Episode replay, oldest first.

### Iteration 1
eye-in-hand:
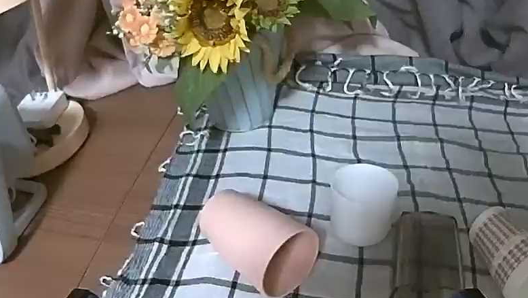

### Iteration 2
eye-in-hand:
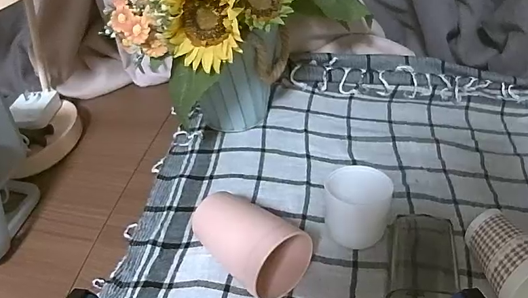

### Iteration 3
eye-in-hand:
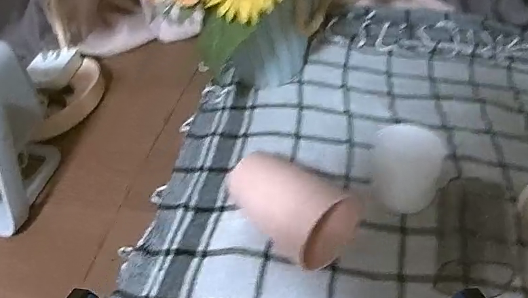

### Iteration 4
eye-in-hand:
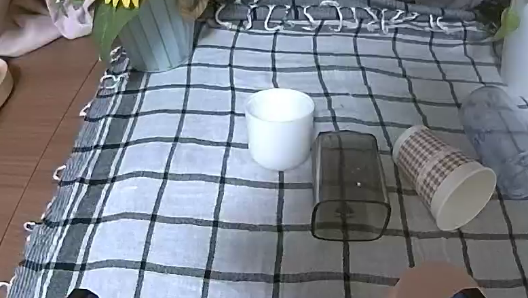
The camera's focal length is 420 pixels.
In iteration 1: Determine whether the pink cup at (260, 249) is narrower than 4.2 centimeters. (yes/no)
No.
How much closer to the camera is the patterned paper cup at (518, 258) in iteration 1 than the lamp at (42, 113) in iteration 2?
24.9 centimeters.
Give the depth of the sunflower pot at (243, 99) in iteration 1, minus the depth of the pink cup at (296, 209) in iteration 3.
22.8 centimeters.
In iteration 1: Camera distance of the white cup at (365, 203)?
Around 37.9 centimeters.
